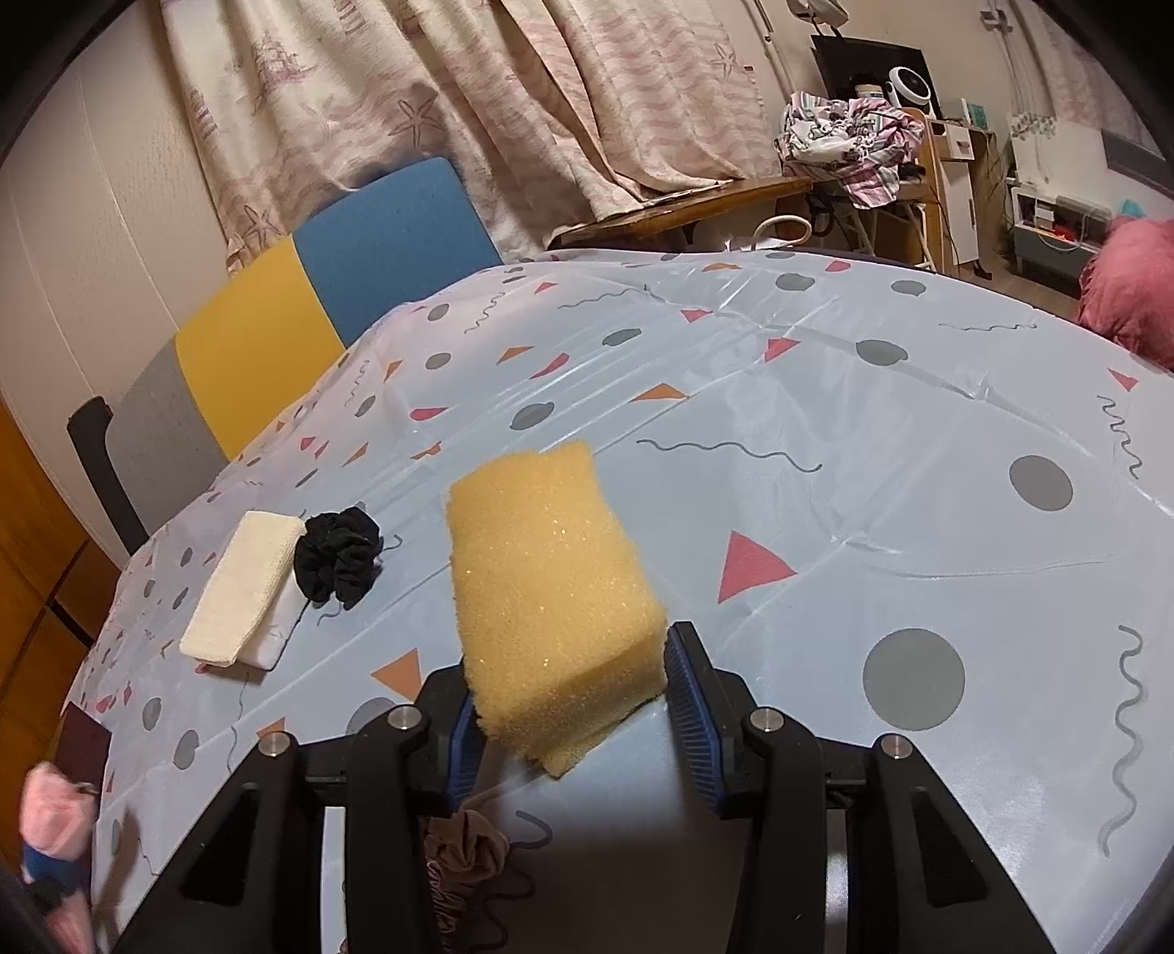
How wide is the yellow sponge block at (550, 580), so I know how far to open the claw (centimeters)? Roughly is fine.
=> Approx. 4cm
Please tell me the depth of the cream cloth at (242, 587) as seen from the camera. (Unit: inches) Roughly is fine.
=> Approx. 8in
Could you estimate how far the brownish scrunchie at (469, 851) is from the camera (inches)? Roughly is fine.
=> Approx. 3in
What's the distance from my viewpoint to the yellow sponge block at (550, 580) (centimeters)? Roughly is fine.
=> Approx. 10cm
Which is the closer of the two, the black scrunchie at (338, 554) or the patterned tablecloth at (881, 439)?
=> The patterned tablecloth
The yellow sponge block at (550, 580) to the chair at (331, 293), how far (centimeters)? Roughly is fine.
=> Approx. 95cm
